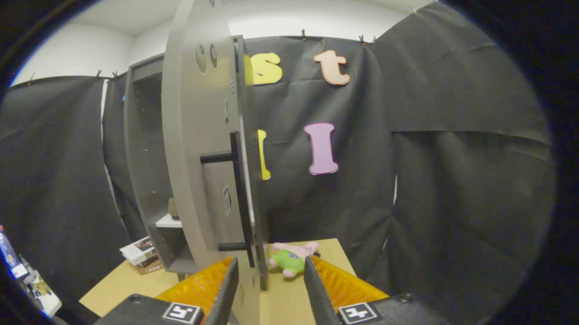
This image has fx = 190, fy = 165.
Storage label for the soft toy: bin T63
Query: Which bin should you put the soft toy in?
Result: The soft toy should go in bin T63.
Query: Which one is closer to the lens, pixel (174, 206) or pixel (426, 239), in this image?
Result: That's pixel (174, 206).
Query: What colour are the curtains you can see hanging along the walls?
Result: The curtains are black.
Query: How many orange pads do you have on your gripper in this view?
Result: Two orange pads.
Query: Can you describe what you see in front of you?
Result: I see a cabinet with its door open on a wooden table, with a soft toy beside it and large letters hanging on black curtains behind.
